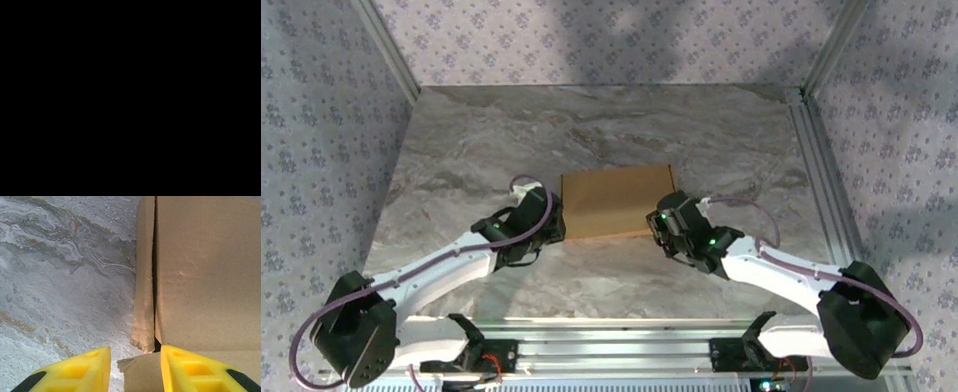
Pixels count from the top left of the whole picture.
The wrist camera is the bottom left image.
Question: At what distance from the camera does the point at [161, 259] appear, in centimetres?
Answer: 16.3 cm.

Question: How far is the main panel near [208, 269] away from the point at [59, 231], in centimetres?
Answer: 17.0 cm.

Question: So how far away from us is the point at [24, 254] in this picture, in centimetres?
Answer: 16.3 cm.

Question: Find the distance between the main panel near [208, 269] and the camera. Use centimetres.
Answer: 17.7 cm.

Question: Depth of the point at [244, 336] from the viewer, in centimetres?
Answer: 17.8 cm.

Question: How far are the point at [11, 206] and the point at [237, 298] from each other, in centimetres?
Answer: 26.6 cm.

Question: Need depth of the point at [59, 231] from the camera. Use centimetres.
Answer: 17.5 cm.

